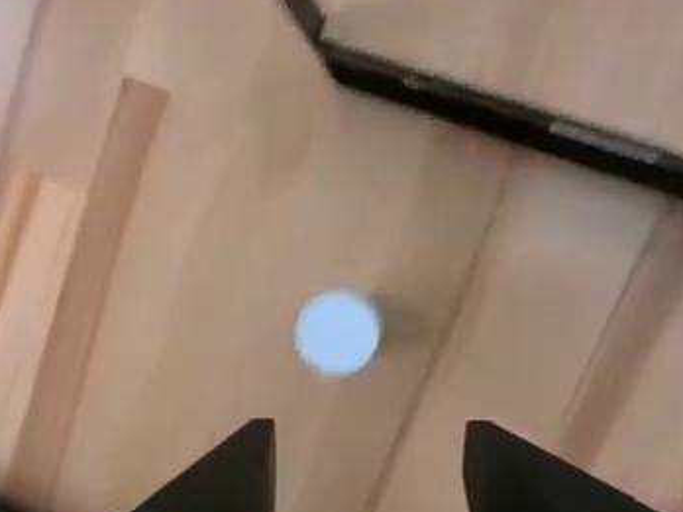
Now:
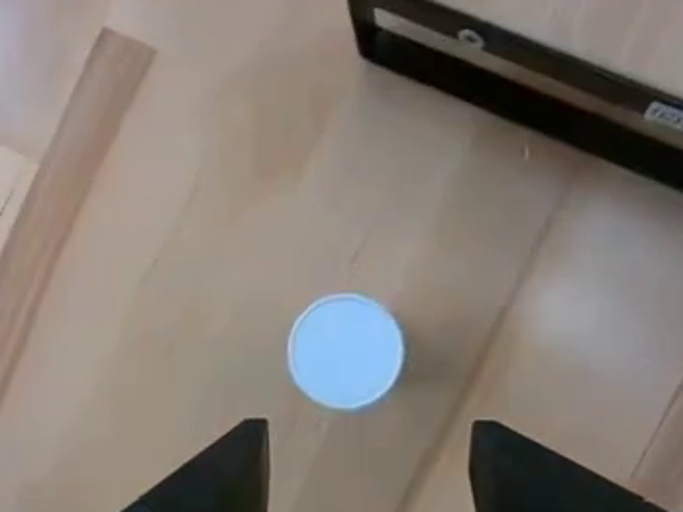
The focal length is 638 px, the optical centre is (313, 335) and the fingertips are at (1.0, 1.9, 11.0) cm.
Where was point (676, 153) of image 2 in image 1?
[586, 147]
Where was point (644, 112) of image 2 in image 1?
[550, 128]
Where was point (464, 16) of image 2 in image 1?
[403, 69]
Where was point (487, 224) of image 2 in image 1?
[446, 210]
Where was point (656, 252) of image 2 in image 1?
[582, 222]
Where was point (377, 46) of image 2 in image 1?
[343, 72]
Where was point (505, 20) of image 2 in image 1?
[435, 64]
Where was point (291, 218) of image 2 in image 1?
[290, 220]
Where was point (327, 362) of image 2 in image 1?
[322, 346]
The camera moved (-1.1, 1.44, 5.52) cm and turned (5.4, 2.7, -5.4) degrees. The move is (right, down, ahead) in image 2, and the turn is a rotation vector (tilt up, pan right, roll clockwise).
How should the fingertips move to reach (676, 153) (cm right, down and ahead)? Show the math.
Match in image 1: (586, 147)
Lens distortion: small
Corrected for the turn = (586, 147) rotated by (-5.4, -2.7, 5.4) degrees = (559, 237)
Parallax in x = 559 - 676 = -117 px
Pixels from centre = 559 - 313 = 246 px
Depth = (focal length × move right - pixels from centre × move ahead) / parallax = (638 × (-1.1) - 246 × 5.52) / (-117) = (-701.8 - 1357.92) / (-117) = -2059.72 / (-117) = 17.6 cm
Right of the camera = (x - centre x) × depth / focal length = (676 - 313) × 17.6 / 638 = 10.0 cm
Down from the camera = (y - centre y) × depth / focal length = (153 - 335) × 17.6 / 638 = -5.0 cm
From the fingertips = (right, down, depth) - fingertips = (10.0, -5.0, 17.6) - (1.0, 1.9, 11.0) = (9.0, -6.9, 6.6) cm
Would the fingertips close on that exact spot? no
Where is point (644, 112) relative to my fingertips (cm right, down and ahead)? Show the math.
Match in image 1: (550, 128)
Lens distortion: small
Corrected for the turn = (550, 128) rotated by (-5.4, -2.7, 5.4) degrees = (526, 216)
Parallax in x = 526 - 644 = -118 px
Pixels from centre = 526 - 313 = 213 px
Depth = (focal length × move right - pixels from centre × move ahead) / parallax = (638 × (-1.1) - 213 × 5.52) / (-118) = (-701.8 - 1175.76) / (-118) = -1877.56 / (-118) = 15.9 cm
Right of the camera = (x - centre x) × depth / focal length = (644 - 313) × 15.9 / 638 = 8.2 cm
Down from the camera = (y - centre y) × depth / focal length = (112 - 335) × 15.9 / 638 = -5.6 cm
From the fingertips = (right, down, depth) - fingertips = (8.2, -5.6, 15.9) - (1.0, 1.9, 11.0) = (7.2, -7.5, 4.9) cm
Would the fingertips close on that exact spot? no
